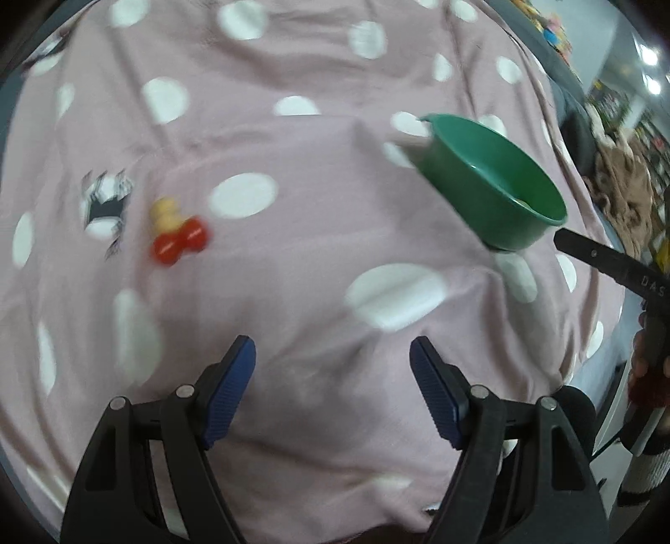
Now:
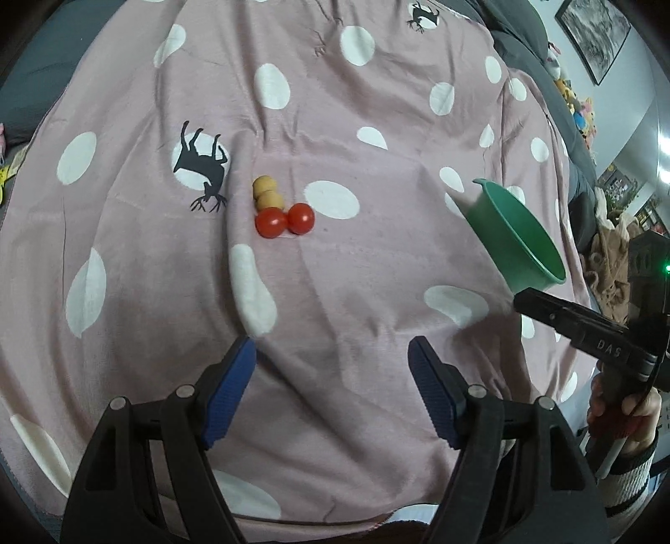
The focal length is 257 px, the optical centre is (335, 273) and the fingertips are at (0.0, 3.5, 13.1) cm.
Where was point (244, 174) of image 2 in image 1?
[134, 209]
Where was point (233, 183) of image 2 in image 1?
[123, 223]
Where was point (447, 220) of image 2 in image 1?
[391, 176]
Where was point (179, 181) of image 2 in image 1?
[93, 233]
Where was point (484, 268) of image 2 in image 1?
[445, 227]
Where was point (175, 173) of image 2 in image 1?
[87, 227]
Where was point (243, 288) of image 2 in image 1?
[120, 340]
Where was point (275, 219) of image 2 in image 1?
[165, 246]
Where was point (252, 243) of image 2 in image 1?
[139, 284]
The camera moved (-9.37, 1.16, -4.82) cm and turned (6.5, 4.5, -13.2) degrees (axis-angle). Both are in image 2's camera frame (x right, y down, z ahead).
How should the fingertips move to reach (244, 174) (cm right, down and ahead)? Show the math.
Same point in image 1: (134, 209)
Lens distortion: too large to triangulate
Depth by eye ≈ 21.5 cm
Right of the camera ≈ -8.4 cm
Down from the camera ≈ -9.2 cm
Offset = (right, down, depth) - fingertips = (-8.4, -9.2, 21.5) - (0.0, 3.5, 13.1) = (-8.4, -12.7, 8.4) cm
If I closed now, would that point be between the fingertips? no
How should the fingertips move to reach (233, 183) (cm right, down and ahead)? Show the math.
Same point in image 1: (123, 223)
Lens distortion: too large to triangulate
Depth by eye ≈ 20.5 cm
Right of the camera ≈ -9.0 cm
Down from the camera ≈ -8.0 cm
Offset = (right, down, depth) - fingertips = (-9.0, -8.0, 20.5) - (0.0, 3.5, 13.1) = (-9.0, -11.5, 7.4) cm
If I closed now, would that point be between the fingertips? no
